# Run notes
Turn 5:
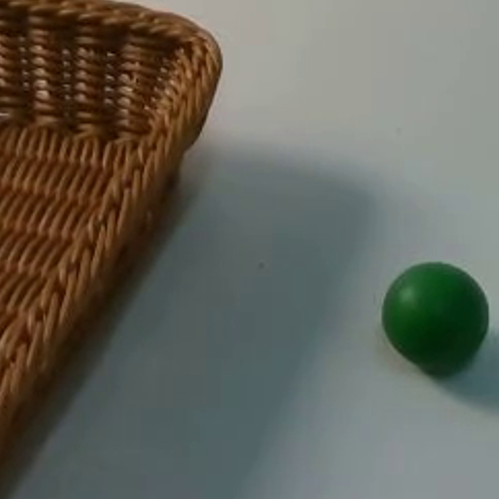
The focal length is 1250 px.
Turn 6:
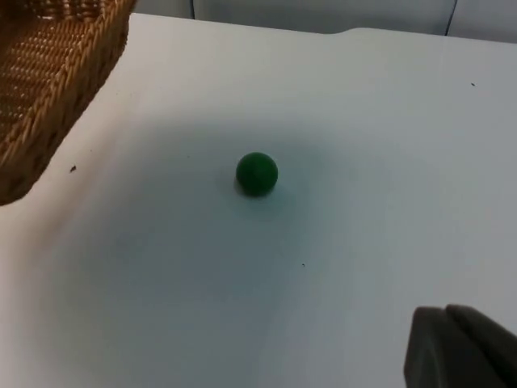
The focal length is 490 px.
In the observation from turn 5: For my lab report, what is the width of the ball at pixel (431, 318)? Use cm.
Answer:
4.3
